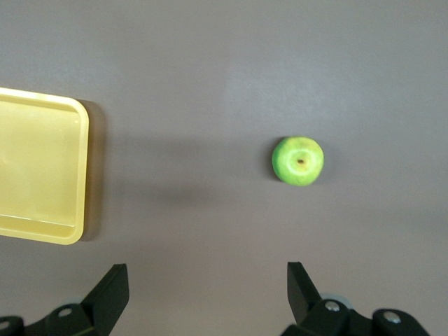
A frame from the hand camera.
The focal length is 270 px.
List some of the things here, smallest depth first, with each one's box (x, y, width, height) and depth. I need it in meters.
1. green apple: [272, 136, 52, 50]; 0.406 m
2. yellow plastic tray: [0, 88, 89, 156]; 0.478 m

